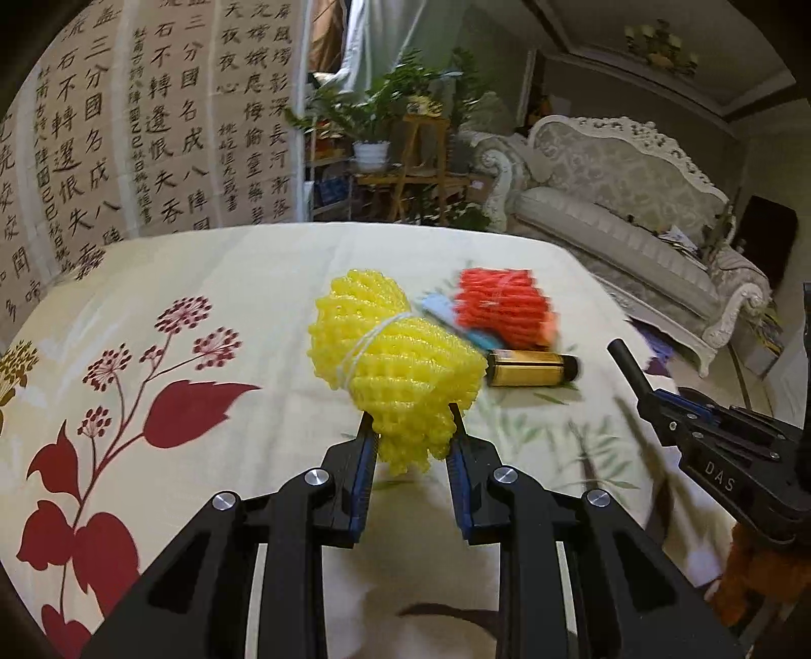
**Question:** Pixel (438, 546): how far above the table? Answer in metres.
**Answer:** about 0.000 meters

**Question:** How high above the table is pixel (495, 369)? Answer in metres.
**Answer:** about 0.017 meters

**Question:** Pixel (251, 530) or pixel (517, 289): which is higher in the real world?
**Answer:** pixel (251, 530)

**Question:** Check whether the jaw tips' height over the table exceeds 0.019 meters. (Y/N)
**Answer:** Y

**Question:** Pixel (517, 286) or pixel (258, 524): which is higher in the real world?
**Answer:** pixel (258, 524)

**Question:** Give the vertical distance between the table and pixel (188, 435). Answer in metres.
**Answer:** about 0.000 meters

